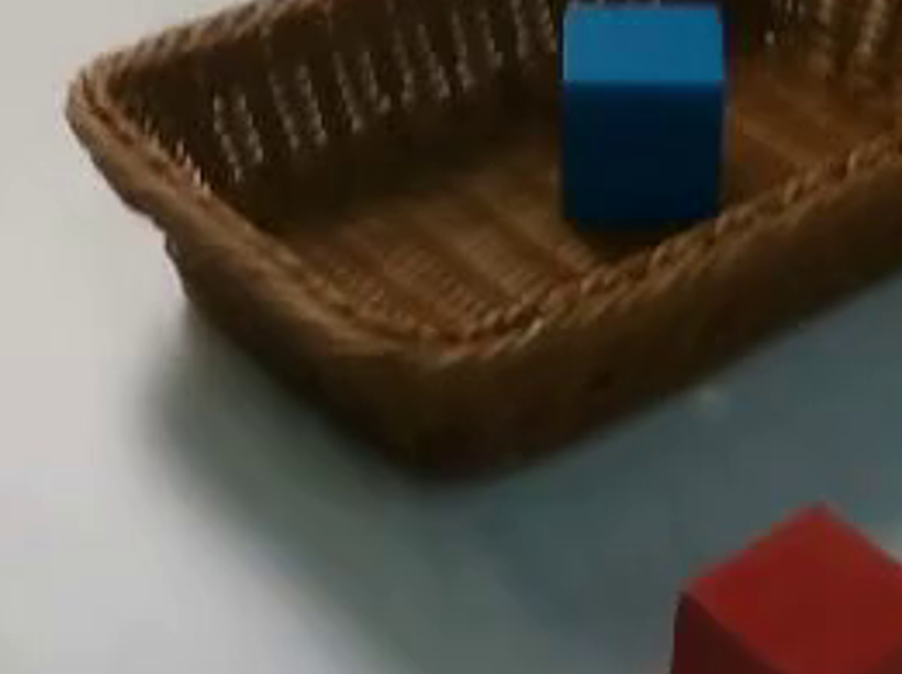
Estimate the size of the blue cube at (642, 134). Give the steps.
Actual span ≈ 6.8 cm
Edge pixels: (642, 5), (642, 222)
Apparent span = 222 − 5 = 217 px
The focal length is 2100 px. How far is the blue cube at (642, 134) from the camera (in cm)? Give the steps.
Distance from the camera = focal length × actual span ÷ apparent span = 2100 × 6.8 ÷ 217 = 65.8 cm
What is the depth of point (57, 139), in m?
0.734
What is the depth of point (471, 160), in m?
0.710
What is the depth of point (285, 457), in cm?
61.7
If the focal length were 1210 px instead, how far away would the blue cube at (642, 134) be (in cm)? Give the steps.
Distance from the camera = focal length × actual span ÷ apparent span = 1210 × 6.8 ÷ 217 = 37.9 cm
